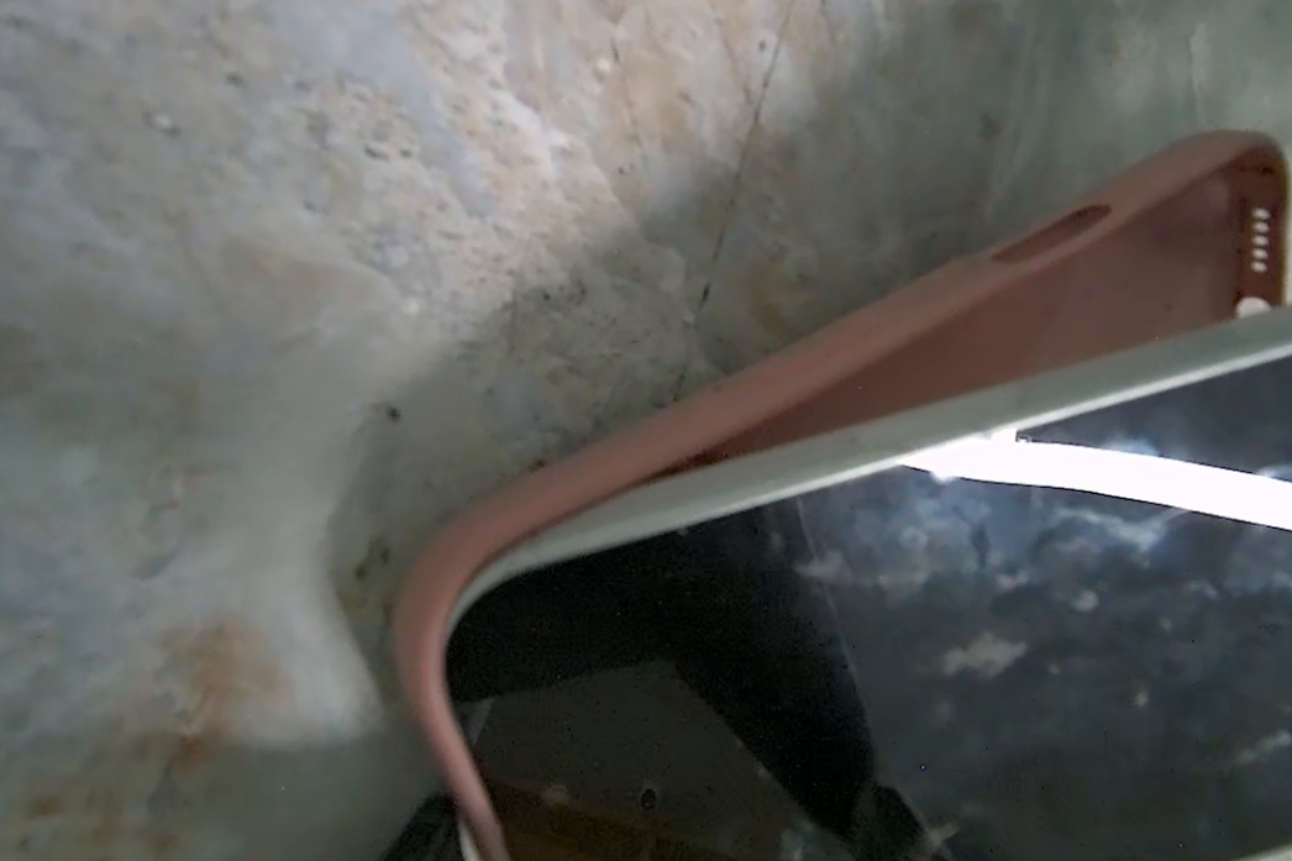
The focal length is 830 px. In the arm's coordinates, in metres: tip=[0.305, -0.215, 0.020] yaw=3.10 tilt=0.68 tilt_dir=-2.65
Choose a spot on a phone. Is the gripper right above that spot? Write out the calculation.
Phone: pixel (1092, 614)
Where the gripper would land: (650, 832)
Gap right in the picture ≈ 0.039 m
Gap up in the picture ≈ 0.024 m
Picture right, in the arm's axes = (cos(yaw), sin(yaw)) = (cos(3.10), sin(3.10)) = (-0.999, 0.042)
Picture up, in the arm's axes = (-sin(yaw), cos(yaw)) = (-0.042, -0.999)
Move = gap right · picture right + gap up · picture up = 0.039 · (-0.999, 0.042) + 0.024 · (-0.042, -0.999) = (-0.040, -0.022) m
New position = tip + move = (0.305, -0.215) + (-0.040, -0.022) = (0.265, -0.237) m
Length of the move = √((-0.040)² + (-0.022)²) = 0.046 m
Lined up (within 0.02 m)? 0.046 ≥ 0.02, so no
